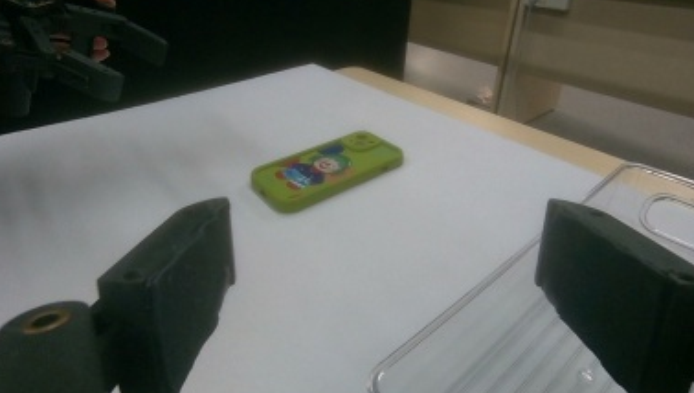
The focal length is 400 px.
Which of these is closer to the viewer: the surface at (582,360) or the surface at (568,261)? the surface at (568,261)
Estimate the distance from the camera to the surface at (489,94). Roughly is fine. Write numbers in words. two hundred thirty-two centimetres
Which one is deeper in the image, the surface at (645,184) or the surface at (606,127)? the surface at (606,127)
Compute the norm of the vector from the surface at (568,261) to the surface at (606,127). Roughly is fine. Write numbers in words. two hundred thirty-six centimetres
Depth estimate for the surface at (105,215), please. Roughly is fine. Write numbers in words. thirty-six centimetres
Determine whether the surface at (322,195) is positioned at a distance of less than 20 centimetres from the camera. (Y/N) N
